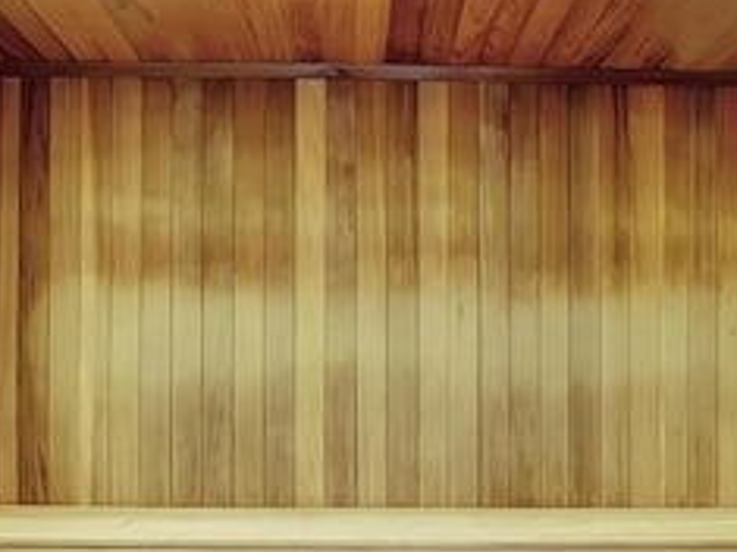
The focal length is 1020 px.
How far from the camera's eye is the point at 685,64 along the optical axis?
2622mm

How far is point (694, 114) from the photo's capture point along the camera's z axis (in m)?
2.72

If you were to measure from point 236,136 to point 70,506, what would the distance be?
3.40 ft

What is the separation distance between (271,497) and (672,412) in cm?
107

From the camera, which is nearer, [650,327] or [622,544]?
[622,544]

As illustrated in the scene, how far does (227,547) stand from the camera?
2044 millimetres

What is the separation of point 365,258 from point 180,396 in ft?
1.95

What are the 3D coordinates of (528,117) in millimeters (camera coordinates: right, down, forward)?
(420, -402, 2704)

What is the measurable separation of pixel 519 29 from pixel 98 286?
1217 mm

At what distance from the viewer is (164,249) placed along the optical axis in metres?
2.67

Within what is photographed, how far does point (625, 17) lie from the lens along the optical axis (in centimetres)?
229

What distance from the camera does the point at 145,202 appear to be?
2687 millimetres

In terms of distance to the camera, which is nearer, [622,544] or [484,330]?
[622,544]

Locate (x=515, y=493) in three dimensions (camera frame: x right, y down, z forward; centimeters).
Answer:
(39, 57, 259)

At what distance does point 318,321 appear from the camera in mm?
2645

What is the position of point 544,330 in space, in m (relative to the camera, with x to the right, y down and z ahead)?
(0.46, 0.15, 2.64)

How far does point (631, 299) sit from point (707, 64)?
0.61 meters

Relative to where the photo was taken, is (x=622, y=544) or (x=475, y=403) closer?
(x=622, y=544)

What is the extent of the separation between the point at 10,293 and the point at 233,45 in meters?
0.83

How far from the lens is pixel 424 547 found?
80.2 inches

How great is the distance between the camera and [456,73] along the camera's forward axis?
2686mm
